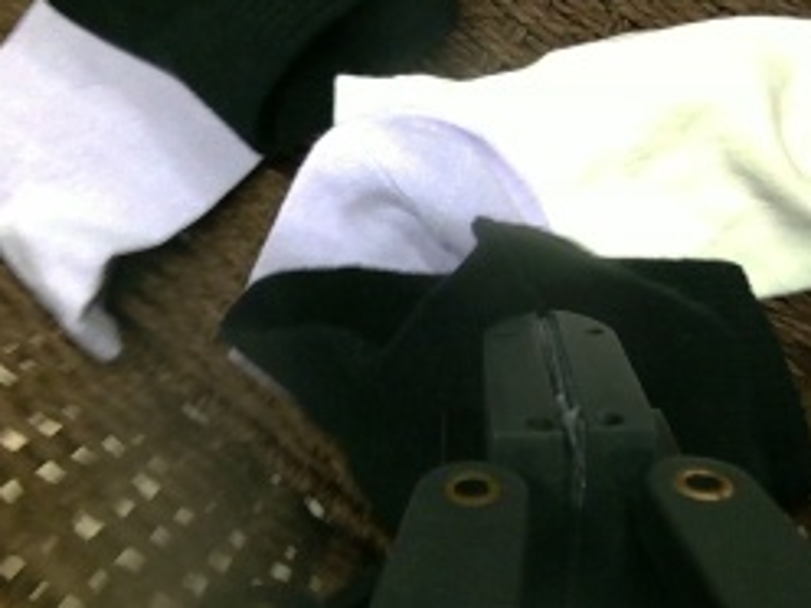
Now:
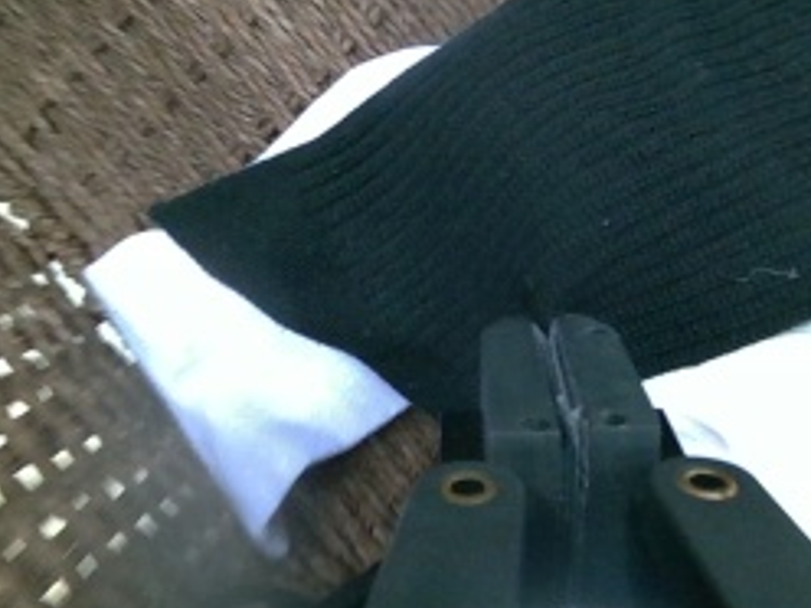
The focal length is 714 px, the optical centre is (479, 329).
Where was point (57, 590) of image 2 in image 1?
out of view
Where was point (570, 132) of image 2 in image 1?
out of view
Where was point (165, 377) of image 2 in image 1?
out of view
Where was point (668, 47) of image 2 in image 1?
out of view
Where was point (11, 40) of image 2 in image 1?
out of view
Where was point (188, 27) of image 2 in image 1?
out of view
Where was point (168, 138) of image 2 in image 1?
out of view
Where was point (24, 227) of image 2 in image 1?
out of view
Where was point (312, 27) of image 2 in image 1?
out of view
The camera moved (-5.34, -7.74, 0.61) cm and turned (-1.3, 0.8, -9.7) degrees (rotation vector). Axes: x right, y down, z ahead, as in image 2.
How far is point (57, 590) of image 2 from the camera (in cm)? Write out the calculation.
Match in image 1: out of view, so can't triangulate
Depth by eye ≈ 13.7 cm
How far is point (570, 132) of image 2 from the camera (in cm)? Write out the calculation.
Match in image 1: out of view, so can't triangulate
Depth by eye ≈ 17.7 cm
